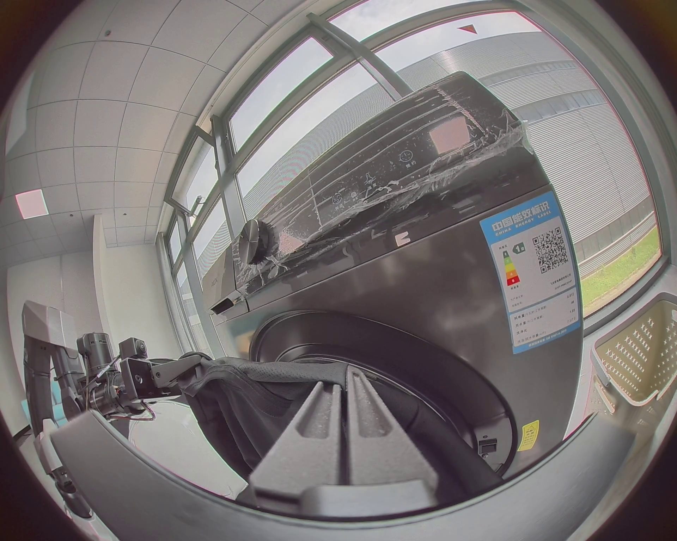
camera-to-spot at (173,298) distance ... 272.6 cm
nearer the camera, the spot at (432,179) or the spot at (246,149) ... The spot at (432,179)
farther from camera (the spot at (476,379) vs the spot at (237,199)) ... The spot at (237,199)
the spot at (460,267) observed depth ... 12.0 cm
the spot at (419,293) camera depth ... 13.9 cm
measured distance the spot at (460,267) to the spot at (432,179) ... 6.7 cm
